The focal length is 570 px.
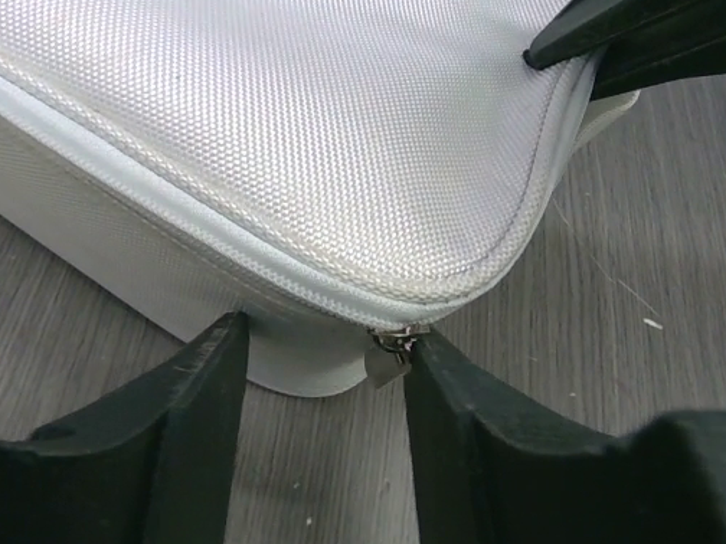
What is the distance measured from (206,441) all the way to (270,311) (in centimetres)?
4.4

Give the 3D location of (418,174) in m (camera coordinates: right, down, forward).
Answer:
(0.013, -0.023, 0.137)

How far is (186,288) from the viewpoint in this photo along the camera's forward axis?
6.16 inches

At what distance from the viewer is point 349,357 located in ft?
0.52

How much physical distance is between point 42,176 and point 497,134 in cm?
12.4

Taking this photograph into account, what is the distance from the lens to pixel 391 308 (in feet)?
0.40

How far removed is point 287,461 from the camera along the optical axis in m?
0.19

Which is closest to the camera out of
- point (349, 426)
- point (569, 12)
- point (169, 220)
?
point (169, 220)

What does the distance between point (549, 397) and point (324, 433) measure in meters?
0.09

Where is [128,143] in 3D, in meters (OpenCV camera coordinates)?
(-0.051, -0.028, 0.120)

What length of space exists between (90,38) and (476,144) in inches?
3.86

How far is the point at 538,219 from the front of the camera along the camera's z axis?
145 mm

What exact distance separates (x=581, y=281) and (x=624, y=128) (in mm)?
100

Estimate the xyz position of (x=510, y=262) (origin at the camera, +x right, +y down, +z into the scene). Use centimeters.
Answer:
(3.5, -0.2, 13.7)

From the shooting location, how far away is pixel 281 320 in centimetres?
14.1

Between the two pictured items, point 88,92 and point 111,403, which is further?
point 88,92

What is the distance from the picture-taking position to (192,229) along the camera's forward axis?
120 millimetres

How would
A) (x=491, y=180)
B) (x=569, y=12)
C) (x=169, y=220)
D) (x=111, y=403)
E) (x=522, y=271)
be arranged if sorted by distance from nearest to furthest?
(x=111, y=403) < (x=169, y=220) < (x=491, y=180) < (x=569, y=12) < (x=522, y=271)

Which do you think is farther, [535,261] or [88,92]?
[535,261]

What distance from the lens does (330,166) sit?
12.9cm

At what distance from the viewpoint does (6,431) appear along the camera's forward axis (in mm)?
171

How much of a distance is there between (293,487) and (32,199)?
0.12 meters

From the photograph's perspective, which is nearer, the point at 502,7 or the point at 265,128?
the point at 265,128
